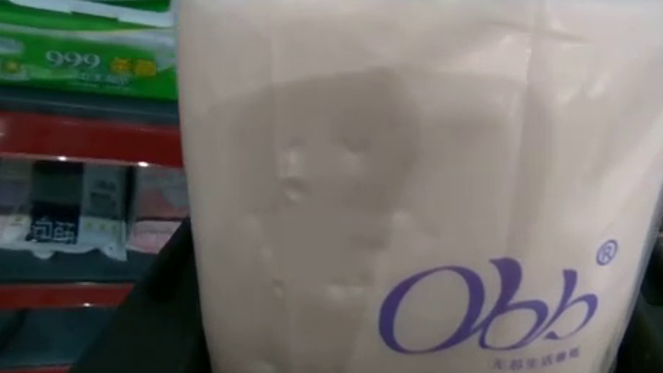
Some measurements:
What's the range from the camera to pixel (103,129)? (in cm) 39.5
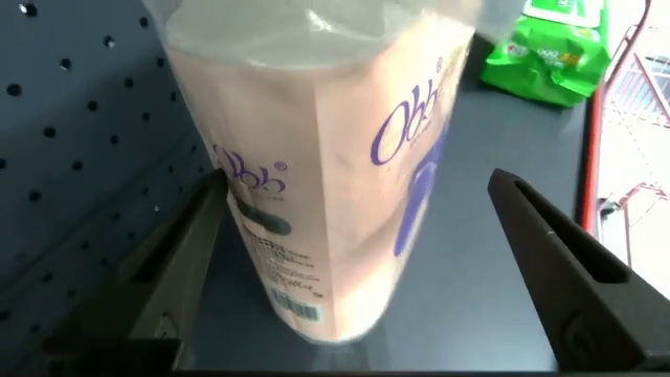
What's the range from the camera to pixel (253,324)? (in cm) 23.2
